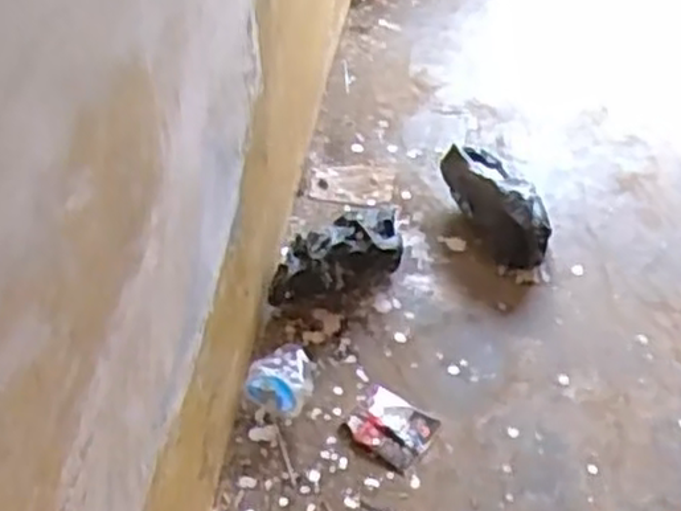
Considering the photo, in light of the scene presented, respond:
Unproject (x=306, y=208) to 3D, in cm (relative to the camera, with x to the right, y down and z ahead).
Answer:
(-4.9, -6.7, 130.1)

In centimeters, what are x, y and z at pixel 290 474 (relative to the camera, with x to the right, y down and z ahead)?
(-5.6, 24.3, 101.1)

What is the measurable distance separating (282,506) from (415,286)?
36.1 cm

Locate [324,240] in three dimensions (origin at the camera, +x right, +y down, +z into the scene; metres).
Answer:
(-0.019, -0.018, 1.109)

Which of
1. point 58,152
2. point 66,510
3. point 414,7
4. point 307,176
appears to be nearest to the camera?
point 58,152

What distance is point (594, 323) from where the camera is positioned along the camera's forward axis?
1.170 metres

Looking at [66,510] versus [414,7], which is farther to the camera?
[414,7]

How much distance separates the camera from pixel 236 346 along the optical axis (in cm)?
100.0

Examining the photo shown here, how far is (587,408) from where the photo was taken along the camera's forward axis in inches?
42.74

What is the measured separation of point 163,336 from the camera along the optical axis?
0.697 metres

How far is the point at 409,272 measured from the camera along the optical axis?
1236 millimetres

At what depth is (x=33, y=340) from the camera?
0.459 metres

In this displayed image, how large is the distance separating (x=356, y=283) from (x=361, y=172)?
0.826 feet

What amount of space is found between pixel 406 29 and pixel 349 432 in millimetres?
878

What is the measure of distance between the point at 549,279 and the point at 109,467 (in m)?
0.781

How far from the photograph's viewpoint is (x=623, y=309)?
3.898 ft

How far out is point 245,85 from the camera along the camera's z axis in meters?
0.883

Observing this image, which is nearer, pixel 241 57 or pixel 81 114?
pixel 81 114

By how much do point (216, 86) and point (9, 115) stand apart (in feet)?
1.286

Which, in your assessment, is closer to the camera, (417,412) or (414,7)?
(417,412)

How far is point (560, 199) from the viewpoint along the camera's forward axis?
4.427 ft

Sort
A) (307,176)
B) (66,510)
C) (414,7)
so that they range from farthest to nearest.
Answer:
1. (414,7)
2. (307,176)
3. (66,510)

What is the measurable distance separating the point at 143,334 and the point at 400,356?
1.732ft
